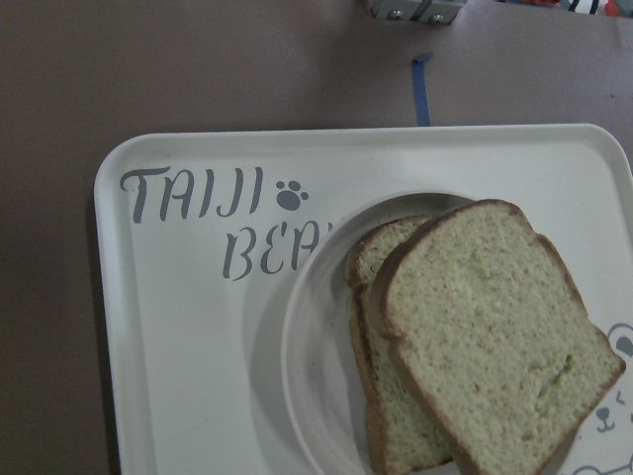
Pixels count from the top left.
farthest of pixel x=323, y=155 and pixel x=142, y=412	Pixel x=323, y=155
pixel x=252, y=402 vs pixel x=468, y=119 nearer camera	Pixel x=252, y=402
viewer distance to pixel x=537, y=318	25 cm
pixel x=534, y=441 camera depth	24 cm
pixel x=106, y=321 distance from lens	24 cm
